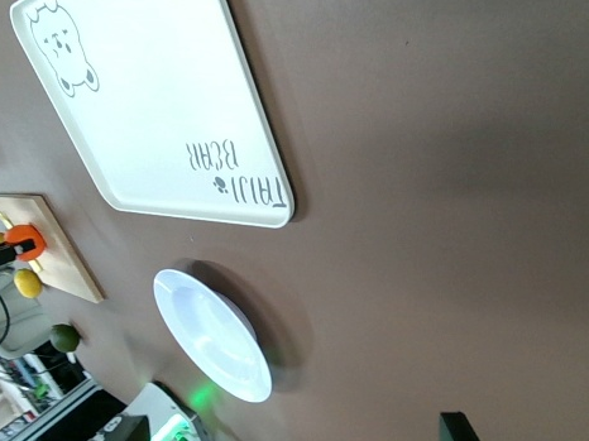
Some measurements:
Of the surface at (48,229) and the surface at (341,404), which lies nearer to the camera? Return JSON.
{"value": "surface at (341,404)"}
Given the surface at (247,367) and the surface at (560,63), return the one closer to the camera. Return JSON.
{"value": "surface at (560,63)"}
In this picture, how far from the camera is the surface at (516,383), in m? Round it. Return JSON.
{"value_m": 0.37}
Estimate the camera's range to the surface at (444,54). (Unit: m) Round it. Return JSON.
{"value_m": 0.28}
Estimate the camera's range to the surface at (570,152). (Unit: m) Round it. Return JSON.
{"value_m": 0.26}
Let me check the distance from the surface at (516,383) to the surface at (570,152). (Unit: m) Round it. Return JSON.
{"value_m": 0.20}
